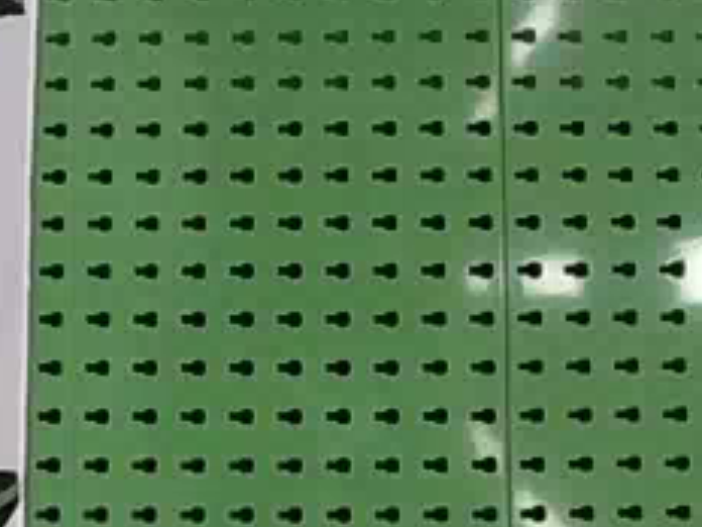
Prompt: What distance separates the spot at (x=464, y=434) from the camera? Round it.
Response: About 68 centimeters

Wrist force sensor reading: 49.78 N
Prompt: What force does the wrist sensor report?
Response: 49.78 N

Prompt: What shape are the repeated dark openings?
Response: They are keyhole-shaped, with a round end and a narrower slot pointing left.

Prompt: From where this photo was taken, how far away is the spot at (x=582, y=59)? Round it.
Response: About 70 centimeters

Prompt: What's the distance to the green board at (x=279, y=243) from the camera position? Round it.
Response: About 68 centimeters

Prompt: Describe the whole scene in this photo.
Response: A green perforated surface fills most of the view, covered with neat rows of dark keyhole-shaped slots. A vertical seam divides it toward the right, and bright reflections show on its glossy finish. A pale grey strip with dark objects at its corners is visible along the left edge.

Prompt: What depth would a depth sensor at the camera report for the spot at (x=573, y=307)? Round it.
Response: About 69 centimeters

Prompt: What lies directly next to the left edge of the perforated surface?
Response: A pale grey area is next to its left edge.

